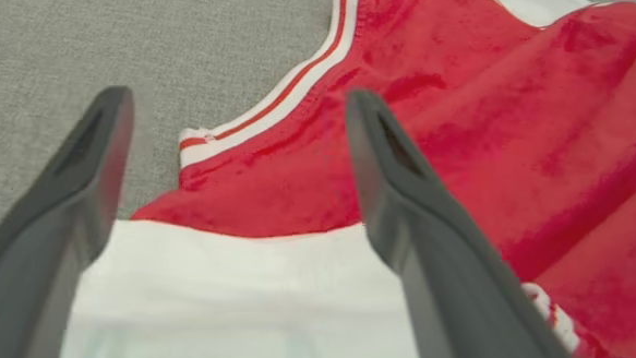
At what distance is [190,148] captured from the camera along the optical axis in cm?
21.8

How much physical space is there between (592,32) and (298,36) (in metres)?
0.165

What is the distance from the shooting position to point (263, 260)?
7.38 inches

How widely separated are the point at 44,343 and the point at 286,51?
232mm

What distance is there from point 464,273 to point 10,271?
59 millimetres

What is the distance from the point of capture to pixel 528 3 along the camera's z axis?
1.262 feet

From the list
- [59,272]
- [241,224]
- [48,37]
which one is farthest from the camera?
[48,37]

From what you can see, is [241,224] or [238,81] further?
[238,81]

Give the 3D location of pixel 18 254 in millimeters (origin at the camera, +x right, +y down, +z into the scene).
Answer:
(-39, 11, 67)

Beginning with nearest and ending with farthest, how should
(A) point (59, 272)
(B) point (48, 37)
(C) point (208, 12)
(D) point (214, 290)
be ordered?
1. (A) point (59, 272)
2. (D) point (214, 290)
3. (B) point (48, 37)
4. (C) point (208, 12)

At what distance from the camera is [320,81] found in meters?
0.264

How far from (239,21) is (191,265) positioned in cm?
15.9

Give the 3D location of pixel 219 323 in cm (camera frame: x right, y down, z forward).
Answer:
(-3.0, 4.3, 16.6)

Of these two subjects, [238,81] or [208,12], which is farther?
[208,12]

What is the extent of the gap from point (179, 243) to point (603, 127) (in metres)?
0.211

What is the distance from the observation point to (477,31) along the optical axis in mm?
317

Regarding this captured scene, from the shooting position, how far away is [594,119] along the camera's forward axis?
11.22 inches

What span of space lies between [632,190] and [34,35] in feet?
0.937

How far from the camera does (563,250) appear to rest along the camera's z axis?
233mm

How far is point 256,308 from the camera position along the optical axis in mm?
174

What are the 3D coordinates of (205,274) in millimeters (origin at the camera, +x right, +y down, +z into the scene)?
(-37, 31, 179)

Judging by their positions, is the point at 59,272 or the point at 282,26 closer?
the point at 59,272

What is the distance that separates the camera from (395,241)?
8.9cm
